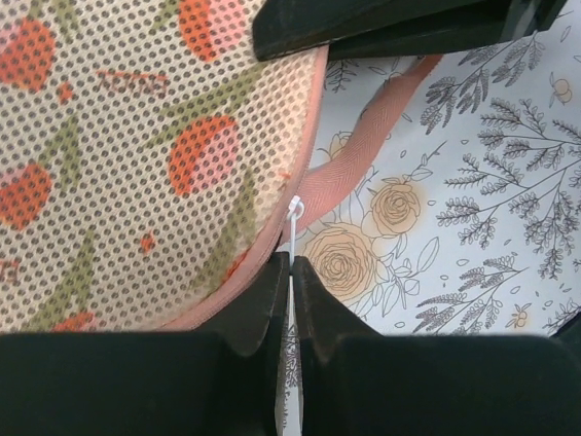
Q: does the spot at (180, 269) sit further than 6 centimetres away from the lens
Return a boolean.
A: true
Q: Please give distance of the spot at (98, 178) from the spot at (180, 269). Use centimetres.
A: 3.9 centimetres
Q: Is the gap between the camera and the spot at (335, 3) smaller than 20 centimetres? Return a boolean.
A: true
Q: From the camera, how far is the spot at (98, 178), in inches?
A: 5.0 inches
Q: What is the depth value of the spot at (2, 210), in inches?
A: 4.9 inches
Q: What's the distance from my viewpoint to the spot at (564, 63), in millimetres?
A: 221 millimetres
